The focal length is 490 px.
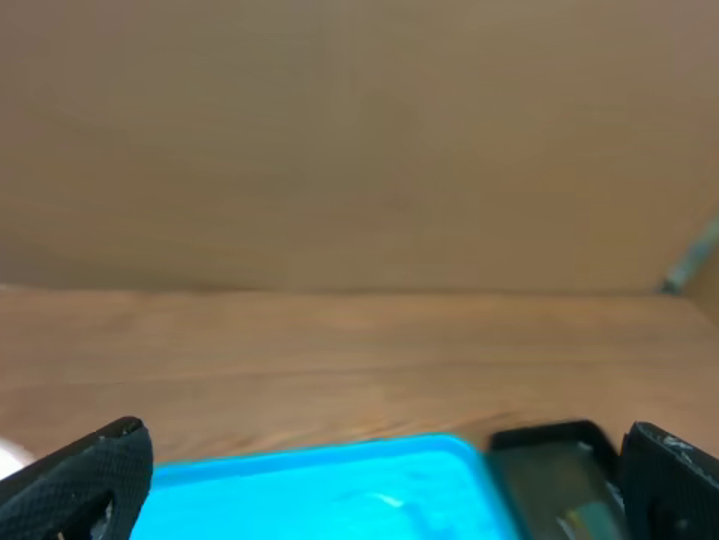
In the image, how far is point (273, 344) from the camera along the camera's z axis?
68.6 centimetres

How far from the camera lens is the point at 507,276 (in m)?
0.883

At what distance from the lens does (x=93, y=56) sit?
1.649 feet

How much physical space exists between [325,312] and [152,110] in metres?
0.366

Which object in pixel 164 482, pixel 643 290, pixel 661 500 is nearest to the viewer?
pixel 661 500

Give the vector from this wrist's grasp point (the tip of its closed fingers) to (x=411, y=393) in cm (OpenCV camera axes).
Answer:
(6.7, 13.6, 57.2)

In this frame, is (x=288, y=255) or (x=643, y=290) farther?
(x=643, y=290)

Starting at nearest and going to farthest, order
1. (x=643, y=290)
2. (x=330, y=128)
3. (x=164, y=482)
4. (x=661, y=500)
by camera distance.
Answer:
(x=661, y=500), (x=164, y=482), (x=330, y=128), (x=643, y=290)

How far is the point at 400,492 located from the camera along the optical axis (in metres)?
0.547

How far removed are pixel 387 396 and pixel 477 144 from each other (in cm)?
37.0

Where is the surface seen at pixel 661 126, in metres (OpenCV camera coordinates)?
(0.474, -0.225, 0.734)

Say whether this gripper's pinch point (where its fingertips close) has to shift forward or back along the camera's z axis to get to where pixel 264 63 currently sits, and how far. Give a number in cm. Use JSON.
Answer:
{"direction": "forward", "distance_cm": 44.7}

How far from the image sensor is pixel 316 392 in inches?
25.05

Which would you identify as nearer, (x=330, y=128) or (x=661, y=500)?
(x=661, y=500)

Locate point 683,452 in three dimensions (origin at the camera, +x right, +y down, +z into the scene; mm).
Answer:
(52, 29, 75)

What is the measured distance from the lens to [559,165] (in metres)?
0.738

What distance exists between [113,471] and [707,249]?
1195 mm

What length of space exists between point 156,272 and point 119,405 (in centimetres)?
20.3

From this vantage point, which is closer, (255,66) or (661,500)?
(661,500)

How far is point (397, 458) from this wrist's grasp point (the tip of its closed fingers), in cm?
52.3

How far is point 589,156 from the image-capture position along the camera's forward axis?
73.9cm

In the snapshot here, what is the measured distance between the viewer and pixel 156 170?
599 mm

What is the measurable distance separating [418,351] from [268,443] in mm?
268

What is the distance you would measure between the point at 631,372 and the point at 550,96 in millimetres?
485

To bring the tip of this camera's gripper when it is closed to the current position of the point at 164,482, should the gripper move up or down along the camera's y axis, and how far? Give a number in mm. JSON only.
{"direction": "down", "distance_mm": 180}

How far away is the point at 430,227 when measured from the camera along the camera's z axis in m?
0.758

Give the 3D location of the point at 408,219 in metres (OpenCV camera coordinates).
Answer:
(0.075, -0.076, 0.738)
